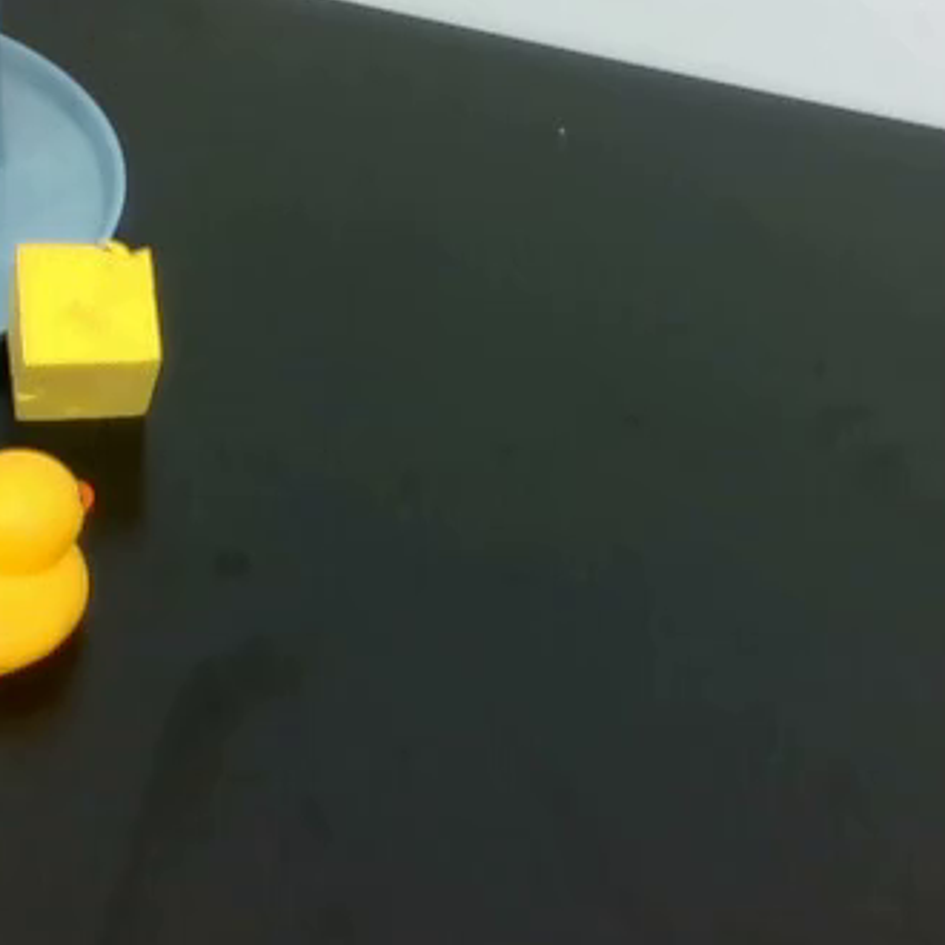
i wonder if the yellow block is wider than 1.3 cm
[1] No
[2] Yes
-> 2
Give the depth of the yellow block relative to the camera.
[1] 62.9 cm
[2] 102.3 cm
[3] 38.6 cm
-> 3
